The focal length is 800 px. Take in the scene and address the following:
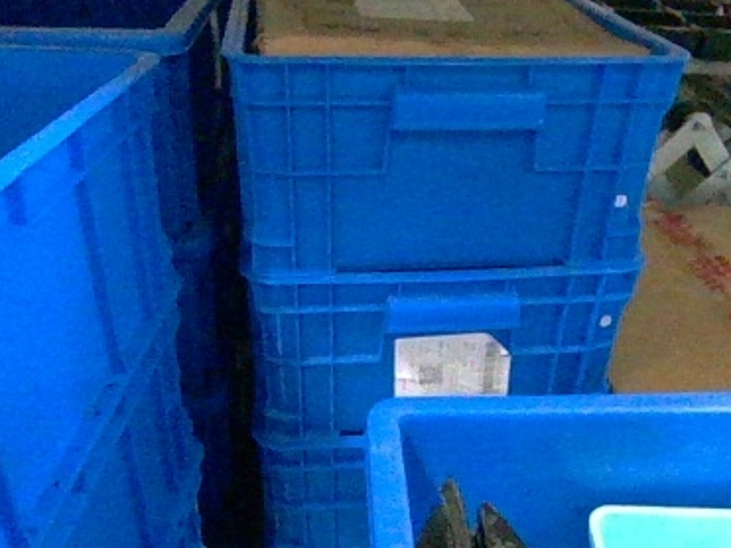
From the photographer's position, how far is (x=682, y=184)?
1.097m

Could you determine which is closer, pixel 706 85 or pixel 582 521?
pixel 582 521

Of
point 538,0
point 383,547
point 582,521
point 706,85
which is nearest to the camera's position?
point 383,547

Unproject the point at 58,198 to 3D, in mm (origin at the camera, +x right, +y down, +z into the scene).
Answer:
(-143, -35, 384)

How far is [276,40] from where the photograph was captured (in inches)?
21.47

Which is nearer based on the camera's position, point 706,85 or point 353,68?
point 353,68

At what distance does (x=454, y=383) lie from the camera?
0.655 meters

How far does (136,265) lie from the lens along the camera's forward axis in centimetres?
50.2

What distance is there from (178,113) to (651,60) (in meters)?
0.326

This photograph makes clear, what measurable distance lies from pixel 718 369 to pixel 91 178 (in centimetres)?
59.3

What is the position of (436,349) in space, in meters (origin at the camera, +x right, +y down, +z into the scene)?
(0.058, 0.062, 0.637)

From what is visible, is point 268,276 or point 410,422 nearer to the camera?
point 410,422

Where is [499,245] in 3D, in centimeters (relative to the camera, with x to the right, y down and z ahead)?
(10.1, -2.0, 60.4)

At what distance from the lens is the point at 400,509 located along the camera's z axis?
357 mm

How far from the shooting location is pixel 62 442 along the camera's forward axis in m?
0.395

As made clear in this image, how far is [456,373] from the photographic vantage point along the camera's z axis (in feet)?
2.137

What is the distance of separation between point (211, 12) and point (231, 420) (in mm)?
357

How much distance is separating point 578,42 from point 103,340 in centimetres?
40.6

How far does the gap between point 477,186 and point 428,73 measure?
8.9 centimetres

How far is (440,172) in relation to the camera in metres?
0.574

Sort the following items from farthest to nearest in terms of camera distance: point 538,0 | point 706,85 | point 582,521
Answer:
point 706,85, point 538,0, point 582,521

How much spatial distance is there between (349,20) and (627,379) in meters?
0.396

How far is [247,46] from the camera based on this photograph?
57.7cm
